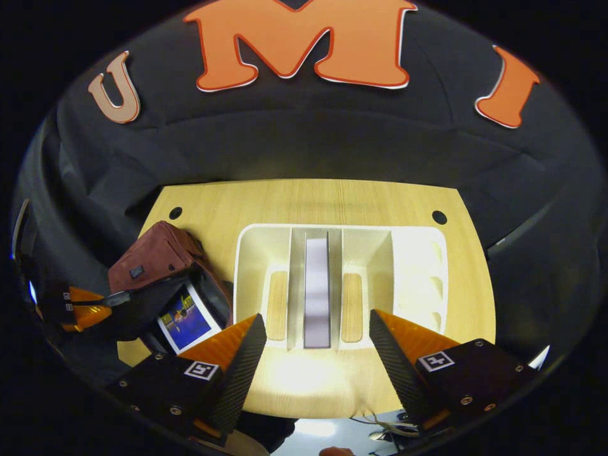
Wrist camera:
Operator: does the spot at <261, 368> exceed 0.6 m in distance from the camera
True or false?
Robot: False.
